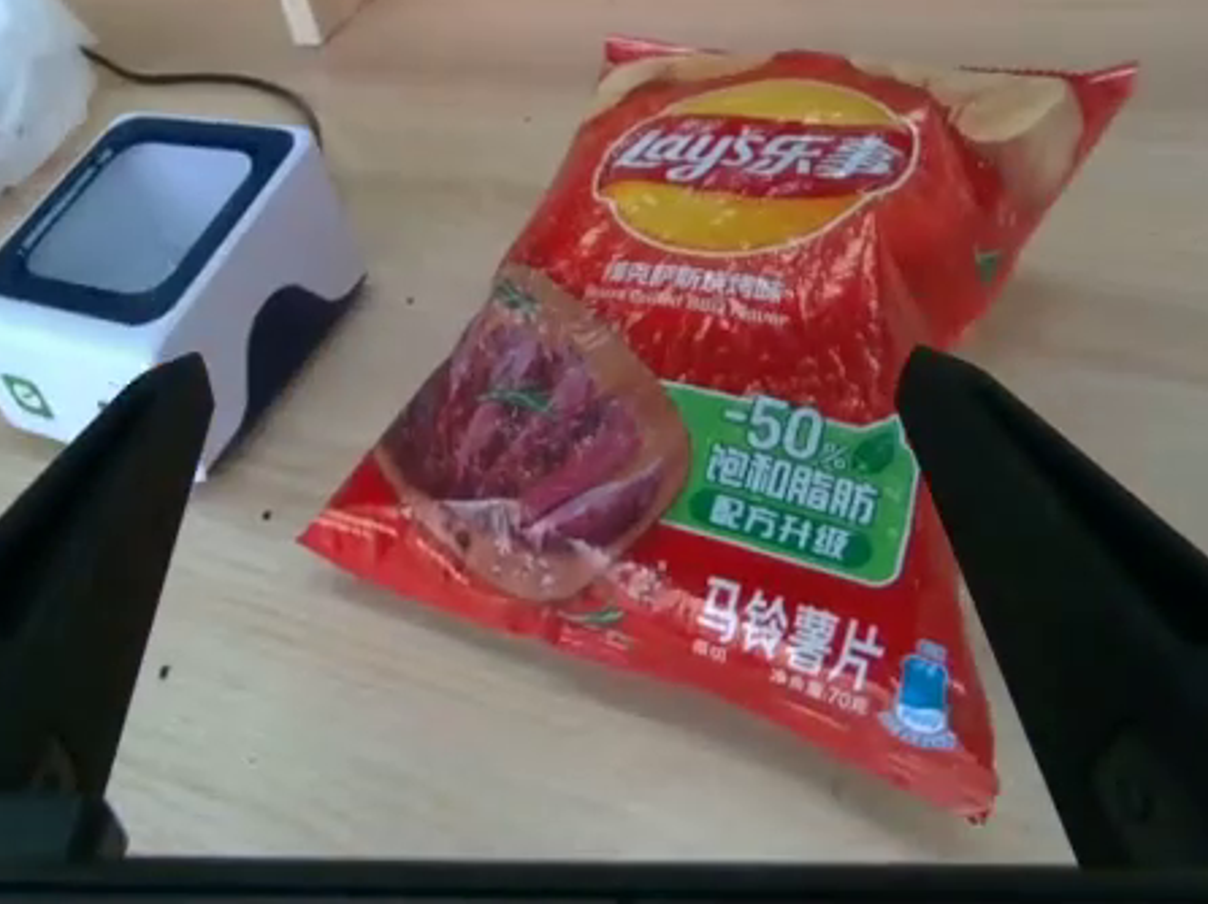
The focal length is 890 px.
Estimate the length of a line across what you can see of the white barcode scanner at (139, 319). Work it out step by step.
True size: about 14.1 cm
Edge pixels: (36, 431), (311, 135)
Size in the image = sqrt((311 - 36)^2 + (431 - 135)^2) = 404 px
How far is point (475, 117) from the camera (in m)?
0.421
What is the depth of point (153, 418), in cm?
10.1
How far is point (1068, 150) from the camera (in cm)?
25.2
